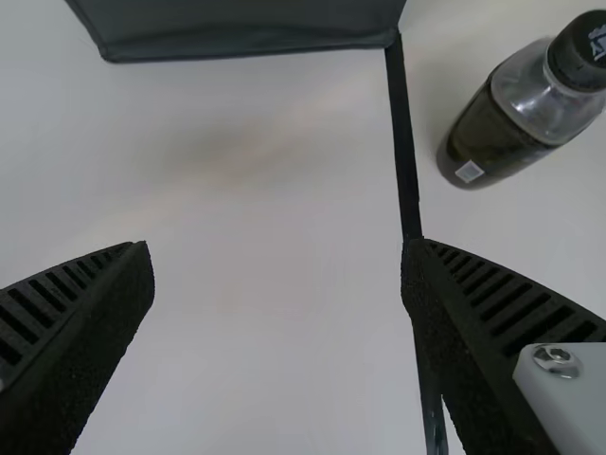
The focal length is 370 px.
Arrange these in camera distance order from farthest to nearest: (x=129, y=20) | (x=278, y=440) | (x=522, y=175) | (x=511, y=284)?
(x=522, y=175) > (x=129, y=20) > (x=278, y=440) > (x=511, y=284)

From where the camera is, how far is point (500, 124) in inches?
9.69

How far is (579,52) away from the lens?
0.651 feet

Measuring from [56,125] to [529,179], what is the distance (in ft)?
1.495

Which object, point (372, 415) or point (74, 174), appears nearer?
point (372, 415)

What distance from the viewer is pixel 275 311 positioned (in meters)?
0.319

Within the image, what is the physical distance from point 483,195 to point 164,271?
0.976 ft

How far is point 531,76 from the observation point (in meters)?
0.225

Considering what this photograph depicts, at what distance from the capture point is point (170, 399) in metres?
0.302

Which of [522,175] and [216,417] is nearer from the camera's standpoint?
[216,417]

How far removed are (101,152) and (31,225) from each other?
0.296 ft

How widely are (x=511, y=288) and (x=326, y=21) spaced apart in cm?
32.8

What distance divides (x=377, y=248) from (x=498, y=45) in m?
0.252

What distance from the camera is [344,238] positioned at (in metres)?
0.334

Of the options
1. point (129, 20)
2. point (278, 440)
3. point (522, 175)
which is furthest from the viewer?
point (522, 175)

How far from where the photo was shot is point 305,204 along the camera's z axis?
34.0cm

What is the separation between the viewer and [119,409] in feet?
0.985

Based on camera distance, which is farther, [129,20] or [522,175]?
[522,175]

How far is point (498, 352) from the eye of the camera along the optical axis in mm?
70

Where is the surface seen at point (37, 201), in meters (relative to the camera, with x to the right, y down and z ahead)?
(-0.245, -0.024, 0.339)

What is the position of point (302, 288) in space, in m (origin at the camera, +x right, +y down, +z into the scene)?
(-0.001, 0.053, 0.324)

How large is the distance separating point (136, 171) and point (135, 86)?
89 millimetres

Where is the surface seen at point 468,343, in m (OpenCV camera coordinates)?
(0.032, 0.023, 0.073)
